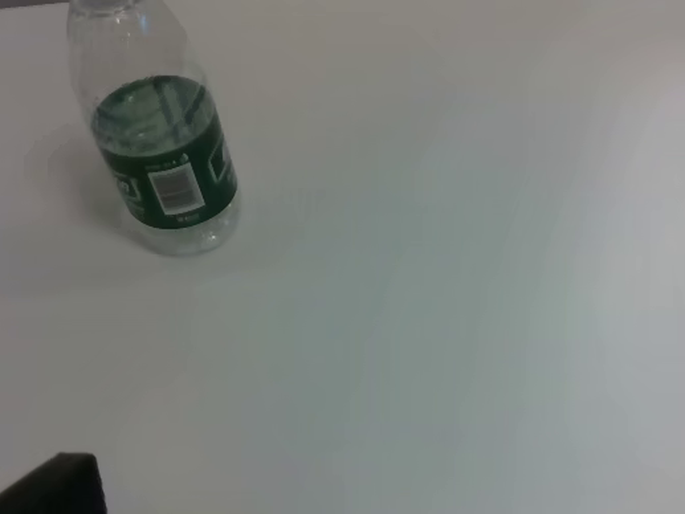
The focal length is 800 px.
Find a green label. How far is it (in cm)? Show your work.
Location: (176, 188)
Endpoints: (120, 193), (231, 163)
Size in pixels = sqrt((231 - 120)^2 + (193 - 163)^2) = 115 px
Real size: about 5.7 cm
Distance = focal length * real size / size in pixels = 800 * 5.7 / 115 = 39.7 cm
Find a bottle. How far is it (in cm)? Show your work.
Location: (138, 78)
Endpoints: (95, 142), (211, 97)
Size in pixels = sqrt((211 - 95)^2 + (142 - 97)^2) = 124 px
Real size: about 5.8 cm
Distance = focal length * real size / size in pixels = 800 * 5.8 / 124 = 37.4 cm
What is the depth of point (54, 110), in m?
0.51
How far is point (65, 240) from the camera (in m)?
0.45
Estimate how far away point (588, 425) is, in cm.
37.4
